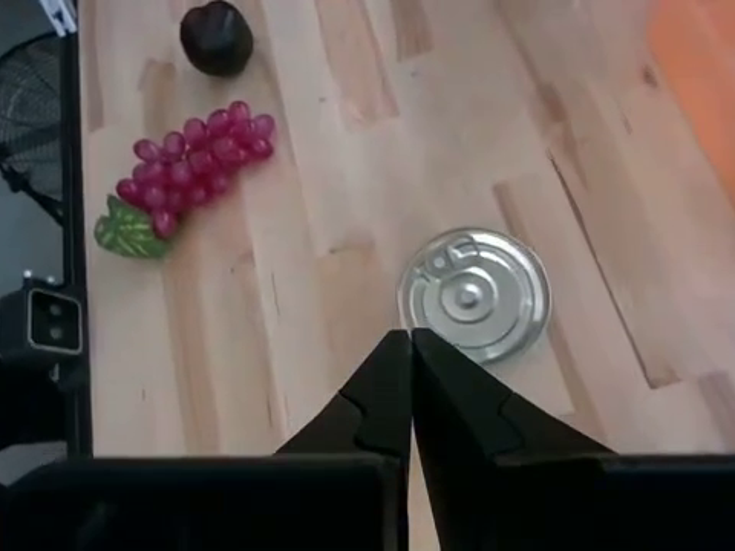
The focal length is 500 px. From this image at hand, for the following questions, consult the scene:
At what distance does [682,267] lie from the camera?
30.2 centimetres

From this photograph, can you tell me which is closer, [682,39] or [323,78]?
[682,39]

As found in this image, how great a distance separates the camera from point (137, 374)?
0.36m

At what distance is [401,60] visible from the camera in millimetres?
394

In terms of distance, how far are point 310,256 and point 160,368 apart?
0.439 ft

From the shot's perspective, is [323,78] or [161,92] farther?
[161,92]

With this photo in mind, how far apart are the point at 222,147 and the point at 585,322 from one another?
0.884 ft

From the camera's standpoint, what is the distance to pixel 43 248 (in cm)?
150.4

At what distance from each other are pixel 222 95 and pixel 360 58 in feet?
0.40

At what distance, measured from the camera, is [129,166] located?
16.59 inches

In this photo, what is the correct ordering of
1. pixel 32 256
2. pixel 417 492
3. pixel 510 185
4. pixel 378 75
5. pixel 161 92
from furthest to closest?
pixel 32 256
pixel 161 92
pixel 378 75
pixel 510 185
pixel 417 492

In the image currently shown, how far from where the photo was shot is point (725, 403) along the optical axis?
10.84 inches

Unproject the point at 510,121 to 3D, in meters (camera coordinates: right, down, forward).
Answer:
(0.103, -0.110, 0.357)

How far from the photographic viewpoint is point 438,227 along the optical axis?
0.34 metres

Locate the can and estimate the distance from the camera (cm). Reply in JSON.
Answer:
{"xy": [473, 294], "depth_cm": 32.4}

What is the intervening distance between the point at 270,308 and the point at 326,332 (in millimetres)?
46

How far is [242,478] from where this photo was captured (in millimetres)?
34

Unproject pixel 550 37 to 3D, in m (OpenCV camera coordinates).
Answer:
(0.137, -0.178, 0.371)
